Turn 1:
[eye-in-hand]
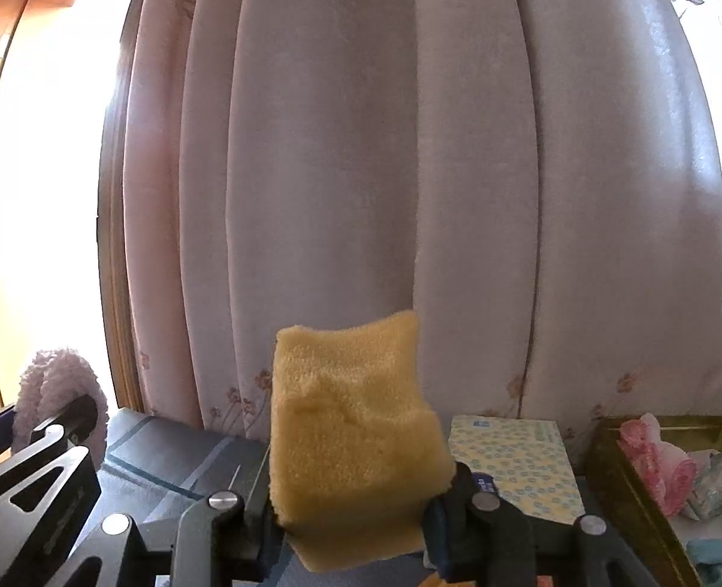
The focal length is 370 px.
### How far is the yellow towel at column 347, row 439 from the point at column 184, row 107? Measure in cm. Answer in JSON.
{"value_cm": 28.5}

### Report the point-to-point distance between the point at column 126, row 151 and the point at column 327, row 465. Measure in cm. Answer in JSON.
{"value_cm": 31.9}

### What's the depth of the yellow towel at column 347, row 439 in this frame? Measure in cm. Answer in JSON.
{"value_cm": 7.5}

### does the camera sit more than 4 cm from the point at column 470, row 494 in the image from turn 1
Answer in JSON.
{"value": true}

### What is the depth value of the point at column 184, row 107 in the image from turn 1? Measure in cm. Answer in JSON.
{"value_cm": 24.5}

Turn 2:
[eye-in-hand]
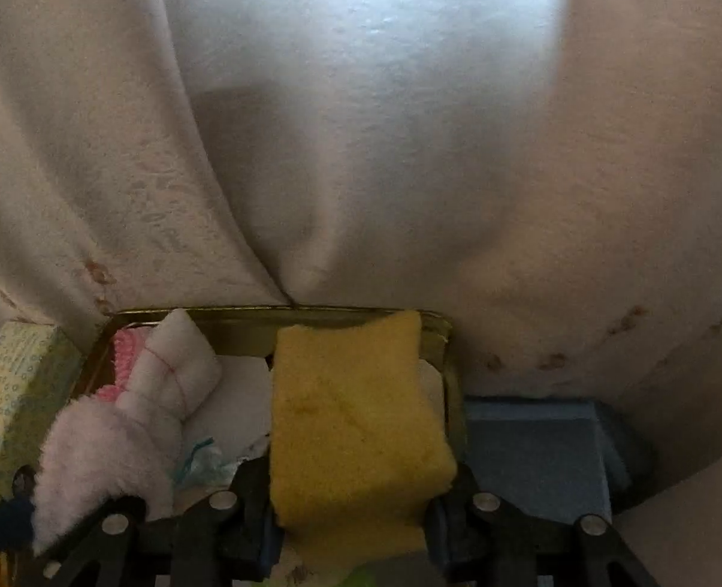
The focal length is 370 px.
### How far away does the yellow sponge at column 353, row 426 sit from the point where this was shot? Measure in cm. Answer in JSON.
{"value_cm": 7.8}

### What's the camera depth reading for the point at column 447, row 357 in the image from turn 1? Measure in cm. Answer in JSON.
{"value_cm": 26.8}

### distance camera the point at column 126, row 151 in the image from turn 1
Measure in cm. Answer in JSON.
{"value_cm": 25.9}

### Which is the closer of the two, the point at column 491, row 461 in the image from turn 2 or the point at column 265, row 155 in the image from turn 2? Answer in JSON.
{"value": "point at column 265, row 155 in the image from turn 2"}

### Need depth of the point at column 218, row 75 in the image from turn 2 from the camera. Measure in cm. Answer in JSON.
{"value_cm": 9.3}

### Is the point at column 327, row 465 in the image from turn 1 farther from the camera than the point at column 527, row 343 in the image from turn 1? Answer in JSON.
{"value": false}

